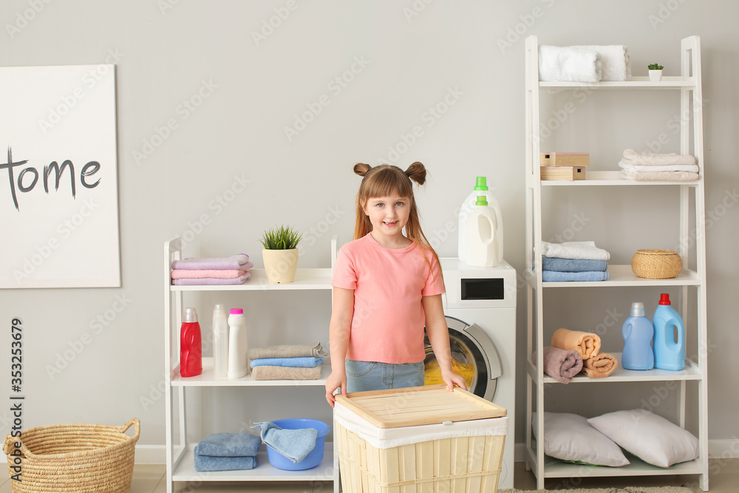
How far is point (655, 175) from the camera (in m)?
2.227
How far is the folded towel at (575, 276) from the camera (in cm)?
227.9
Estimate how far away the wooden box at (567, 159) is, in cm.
230.1
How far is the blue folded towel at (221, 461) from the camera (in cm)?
229.7
